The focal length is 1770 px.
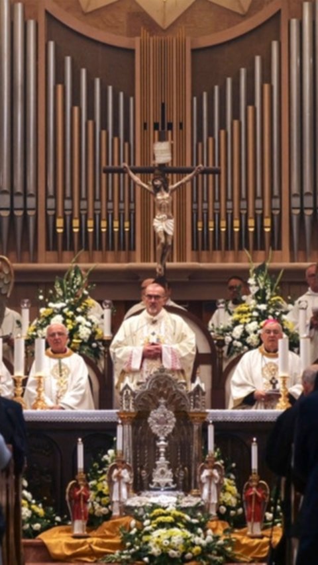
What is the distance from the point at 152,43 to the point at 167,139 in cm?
129

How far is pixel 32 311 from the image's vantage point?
67.9 ft

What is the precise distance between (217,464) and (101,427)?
122 centimetres

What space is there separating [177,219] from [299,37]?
2.61 meters

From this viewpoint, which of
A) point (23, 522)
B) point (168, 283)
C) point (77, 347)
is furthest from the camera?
point (168, 283)

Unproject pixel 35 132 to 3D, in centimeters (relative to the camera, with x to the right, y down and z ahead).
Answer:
(-147, -179, 2108)

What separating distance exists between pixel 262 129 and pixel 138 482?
7.95m

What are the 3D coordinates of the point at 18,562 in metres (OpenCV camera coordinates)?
(-0.96, 1.91, 12.05)

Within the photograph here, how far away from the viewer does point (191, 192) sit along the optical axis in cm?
2106

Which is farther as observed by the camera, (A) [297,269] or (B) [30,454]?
(A) [297,269]

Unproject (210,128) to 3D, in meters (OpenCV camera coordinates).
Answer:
(0.62, -1.85, 21.23)

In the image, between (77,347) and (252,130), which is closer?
(77,347)

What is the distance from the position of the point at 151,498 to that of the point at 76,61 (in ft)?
29.0

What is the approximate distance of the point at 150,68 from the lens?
2119 centimetres

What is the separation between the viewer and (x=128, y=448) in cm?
1409

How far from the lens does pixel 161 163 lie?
17078 millimetres

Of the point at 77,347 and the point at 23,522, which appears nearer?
the point at 23,522

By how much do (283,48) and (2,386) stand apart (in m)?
7.08

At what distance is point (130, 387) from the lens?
14133 mm

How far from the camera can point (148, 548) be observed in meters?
12.9

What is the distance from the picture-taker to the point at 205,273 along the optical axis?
68.2 feet

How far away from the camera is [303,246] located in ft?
69.1

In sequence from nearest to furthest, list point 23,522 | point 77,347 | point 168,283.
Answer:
point 23,522
point 77,347
point 168,283
